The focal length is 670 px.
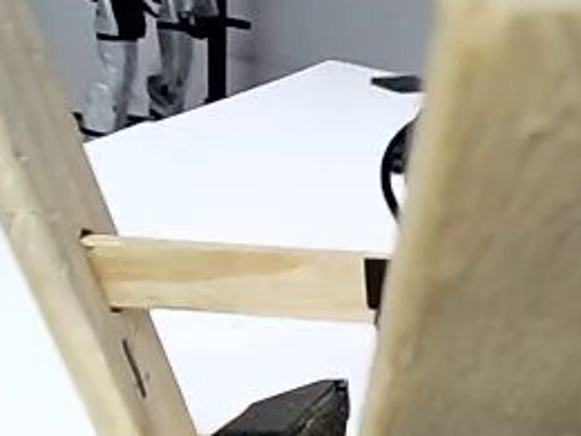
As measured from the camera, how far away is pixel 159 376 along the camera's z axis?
0.236m

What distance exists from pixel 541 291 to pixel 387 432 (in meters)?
0.018

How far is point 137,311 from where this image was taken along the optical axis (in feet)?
0.735

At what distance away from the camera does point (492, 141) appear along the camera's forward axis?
0.047 m

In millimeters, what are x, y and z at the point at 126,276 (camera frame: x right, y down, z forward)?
(-45, 18, 210)

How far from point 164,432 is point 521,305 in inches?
8.00

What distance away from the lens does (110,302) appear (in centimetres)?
21.6

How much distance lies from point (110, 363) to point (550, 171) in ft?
0.620

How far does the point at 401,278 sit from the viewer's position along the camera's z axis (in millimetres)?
52

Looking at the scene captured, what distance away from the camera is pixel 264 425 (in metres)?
0.073

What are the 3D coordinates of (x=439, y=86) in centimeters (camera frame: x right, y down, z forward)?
(1.0, -0.9, 4.8)

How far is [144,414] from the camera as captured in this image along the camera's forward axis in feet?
0.739

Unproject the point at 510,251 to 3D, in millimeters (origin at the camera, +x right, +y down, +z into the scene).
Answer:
(16, 2, 49)

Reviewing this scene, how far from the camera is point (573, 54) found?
44mm

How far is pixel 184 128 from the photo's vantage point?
0.896m
